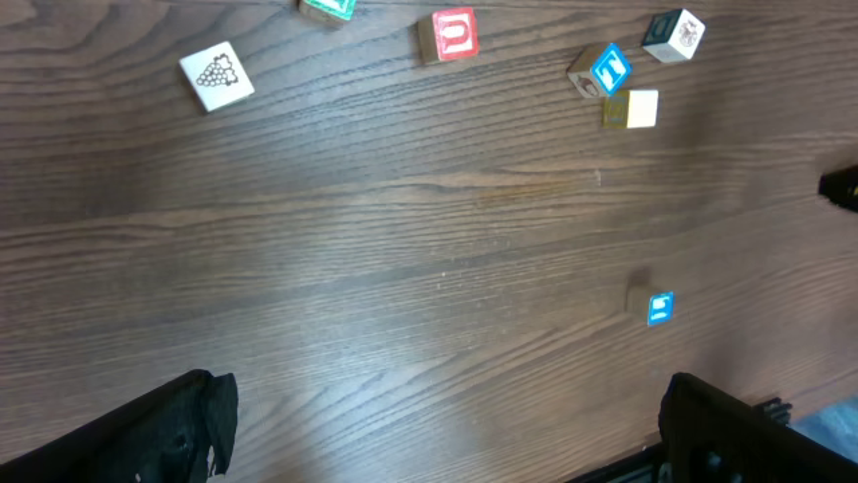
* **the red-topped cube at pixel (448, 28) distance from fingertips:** 26.2 centimetres
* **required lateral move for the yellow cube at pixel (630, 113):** Right
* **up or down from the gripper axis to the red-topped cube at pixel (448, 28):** Up
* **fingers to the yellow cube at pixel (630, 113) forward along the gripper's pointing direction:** 29.9 centimetres
